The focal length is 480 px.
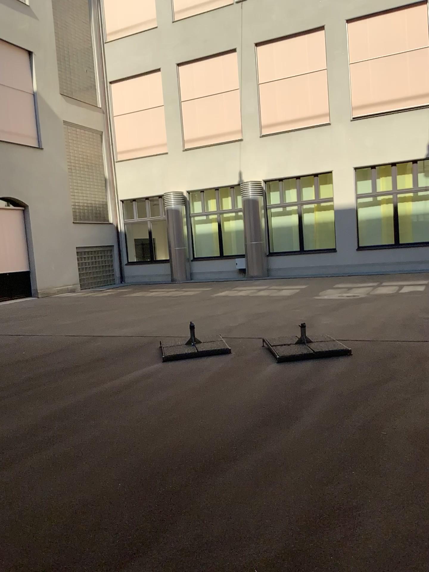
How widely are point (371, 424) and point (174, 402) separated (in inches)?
68.6

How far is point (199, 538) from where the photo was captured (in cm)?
240

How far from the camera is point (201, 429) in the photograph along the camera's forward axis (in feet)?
12.3

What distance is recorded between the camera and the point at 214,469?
3092mm

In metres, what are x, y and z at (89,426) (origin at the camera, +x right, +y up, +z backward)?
(-1.05, -1.18, -3.97)

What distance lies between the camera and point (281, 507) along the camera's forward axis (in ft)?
8.52

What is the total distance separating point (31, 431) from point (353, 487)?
2639mm

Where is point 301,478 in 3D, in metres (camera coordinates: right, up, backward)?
(0.52, -1.17, -2.88)

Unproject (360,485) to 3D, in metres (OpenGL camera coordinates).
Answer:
(0.83, -1.15, -2.74)

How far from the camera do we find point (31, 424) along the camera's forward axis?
412 cm

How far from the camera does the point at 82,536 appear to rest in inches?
98.7

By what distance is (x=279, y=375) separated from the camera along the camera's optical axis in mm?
4836

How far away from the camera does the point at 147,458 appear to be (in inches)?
131

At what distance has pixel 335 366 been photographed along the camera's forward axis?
16.2 feet

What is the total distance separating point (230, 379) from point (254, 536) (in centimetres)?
249
